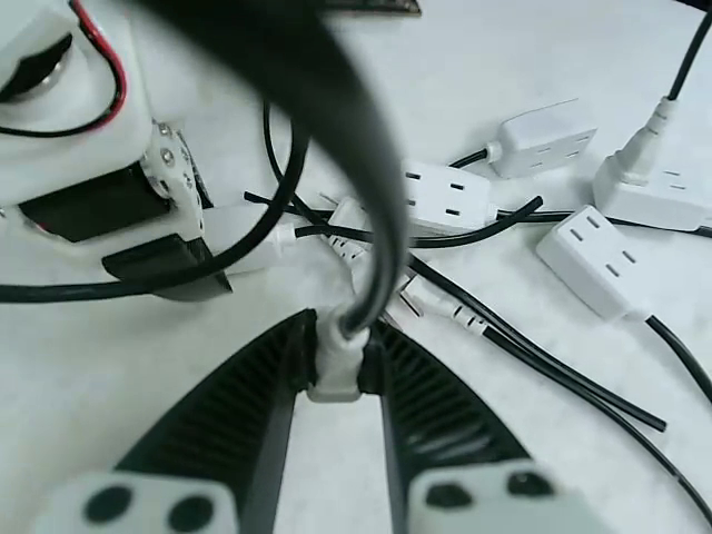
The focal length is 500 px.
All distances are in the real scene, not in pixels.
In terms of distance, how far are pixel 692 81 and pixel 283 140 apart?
253 millimetres

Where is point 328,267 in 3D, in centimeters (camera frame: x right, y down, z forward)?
(-1.8, 0.0, 23.0)

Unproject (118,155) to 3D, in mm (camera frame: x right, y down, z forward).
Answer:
(-57, -26, 116)

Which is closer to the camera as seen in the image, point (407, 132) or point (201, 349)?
point (201, 349)

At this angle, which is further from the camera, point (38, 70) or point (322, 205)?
point (322, 205)

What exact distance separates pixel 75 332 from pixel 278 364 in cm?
13.9

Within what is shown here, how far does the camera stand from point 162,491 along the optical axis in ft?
0.237

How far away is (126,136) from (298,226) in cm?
12.7

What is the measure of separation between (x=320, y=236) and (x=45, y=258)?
12.2cm

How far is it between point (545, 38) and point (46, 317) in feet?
1.036

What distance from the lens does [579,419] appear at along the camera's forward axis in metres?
0.205

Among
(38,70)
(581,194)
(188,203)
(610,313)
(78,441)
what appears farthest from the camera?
(581,194)

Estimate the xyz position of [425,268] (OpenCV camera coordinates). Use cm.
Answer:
(2.5, 0.1, 21.6)

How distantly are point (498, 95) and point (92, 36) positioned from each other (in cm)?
23.5

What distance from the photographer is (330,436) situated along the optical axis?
0.641 ft

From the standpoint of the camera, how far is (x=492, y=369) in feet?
0.696

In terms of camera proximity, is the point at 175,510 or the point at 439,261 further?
the point at 439,261

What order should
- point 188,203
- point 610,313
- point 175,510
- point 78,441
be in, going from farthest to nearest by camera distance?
point 610,313
point 78,441
point 188,203
point 175,510

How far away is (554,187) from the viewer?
261 mm

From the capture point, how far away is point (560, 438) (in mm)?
201

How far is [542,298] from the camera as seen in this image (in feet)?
0.754

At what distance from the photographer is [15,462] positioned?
18.3cm

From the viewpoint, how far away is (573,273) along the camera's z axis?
22.5cm
